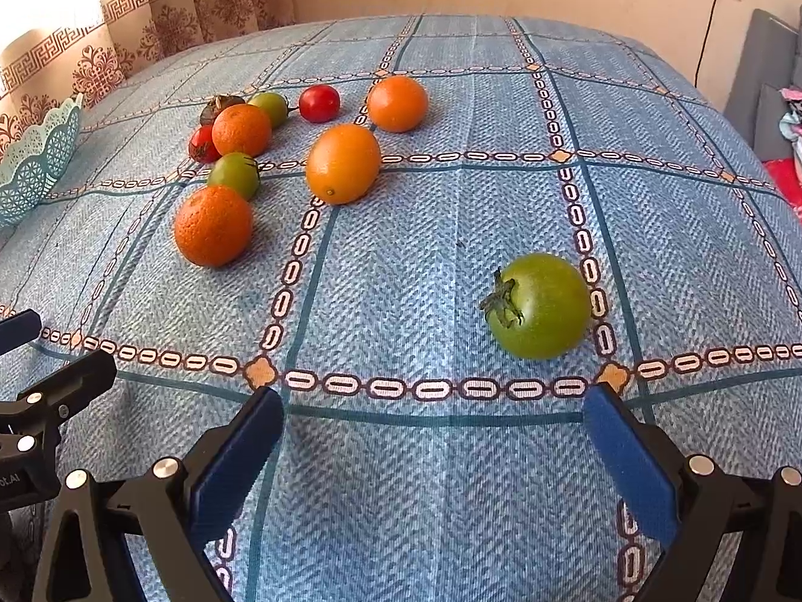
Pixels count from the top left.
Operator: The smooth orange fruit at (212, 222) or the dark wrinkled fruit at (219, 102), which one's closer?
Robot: smooth orange fruit
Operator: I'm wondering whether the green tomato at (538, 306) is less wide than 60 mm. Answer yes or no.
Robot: yes
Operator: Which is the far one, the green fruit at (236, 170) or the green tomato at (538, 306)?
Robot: green fruit
